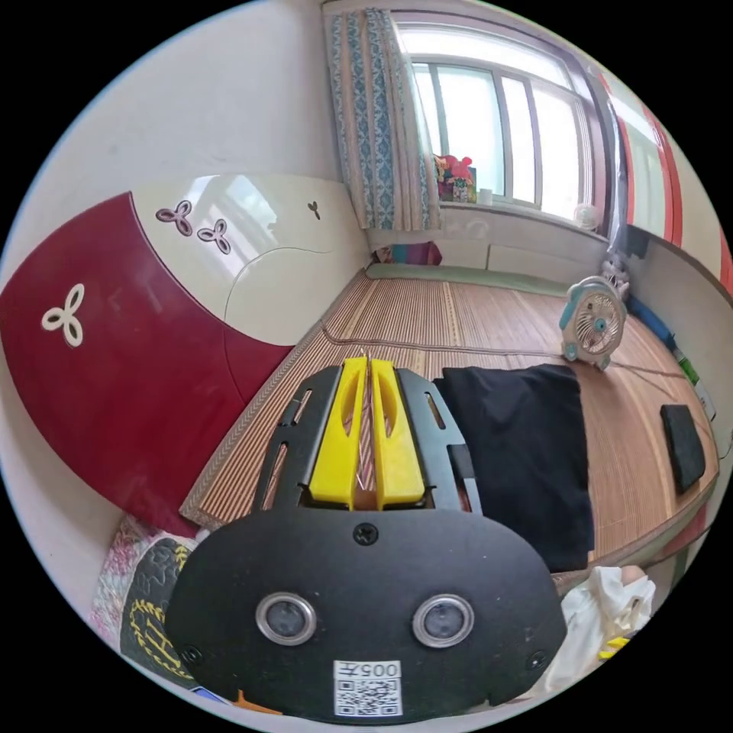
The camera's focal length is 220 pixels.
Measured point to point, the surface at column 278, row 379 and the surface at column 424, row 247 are 1667 mm apart.
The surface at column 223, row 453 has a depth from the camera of 466 mm.
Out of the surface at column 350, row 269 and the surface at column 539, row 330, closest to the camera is the surface at column 539, row 330.
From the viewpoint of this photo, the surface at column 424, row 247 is 1662 mm away.
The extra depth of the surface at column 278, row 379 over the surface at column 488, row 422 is 369 mm.
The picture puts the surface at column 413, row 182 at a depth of 1232 mm.
